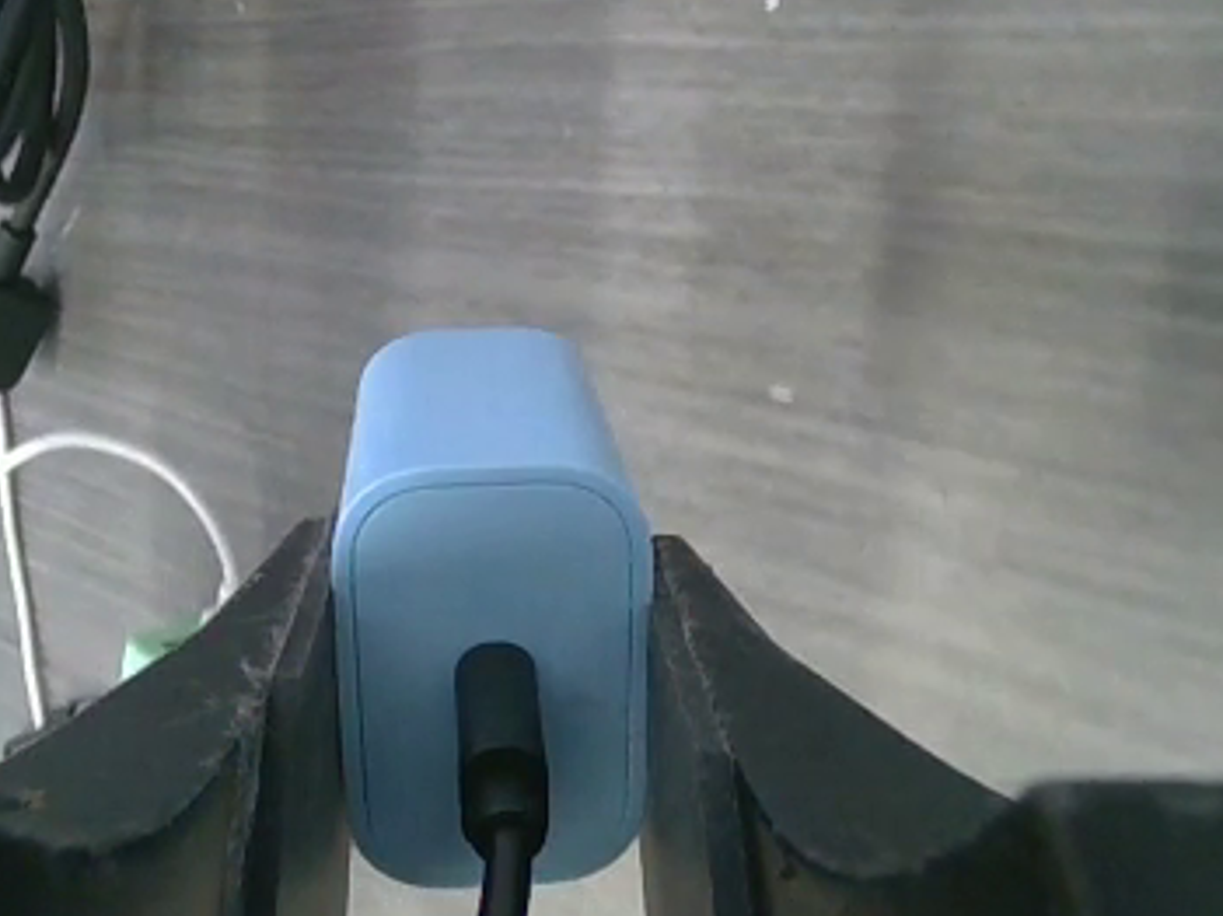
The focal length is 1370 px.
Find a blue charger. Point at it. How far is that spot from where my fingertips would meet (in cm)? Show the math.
Where the fingertips would meet: at (507, 559), depth ≈ 14.9 cm
Blue charger: at (494, 519), depth ≈ 11.8 cm
Ahead = object depth - fingertip depth = 11.8 - 14.9 = -3.1 cm
Right of the fingertips ≈ -0.1 cm
Down from the fingertips ≈ -0.7 cm
Straight-line distance = sqrt(ahead^2 + right^2 + down^2) = sqrt((-3.1)^2 + (-0.1)^2 + (-0.7)^2) = 3.2 cm
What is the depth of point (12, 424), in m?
0.446
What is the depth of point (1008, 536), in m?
0.204
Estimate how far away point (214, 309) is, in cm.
35.1
